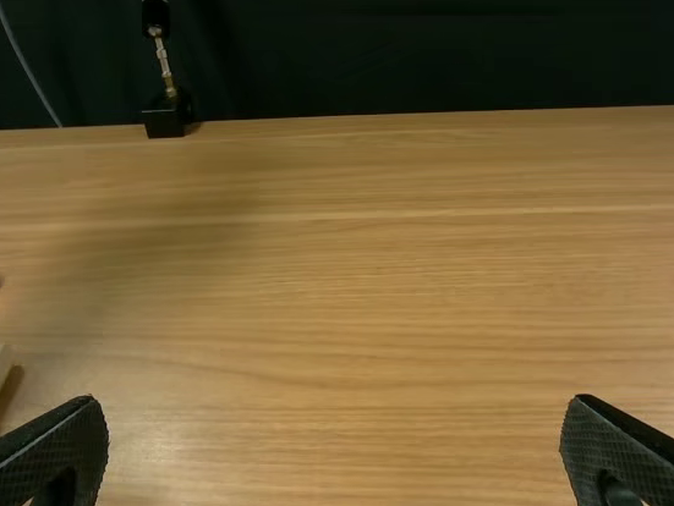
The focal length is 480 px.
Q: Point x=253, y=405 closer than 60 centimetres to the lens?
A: Yes
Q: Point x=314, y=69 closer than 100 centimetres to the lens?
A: Yes
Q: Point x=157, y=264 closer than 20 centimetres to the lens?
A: No
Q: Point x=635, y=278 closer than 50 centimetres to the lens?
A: Yes
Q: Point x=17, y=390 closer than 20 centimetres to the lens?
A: No
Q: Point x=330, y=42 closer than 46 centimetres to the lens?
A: No
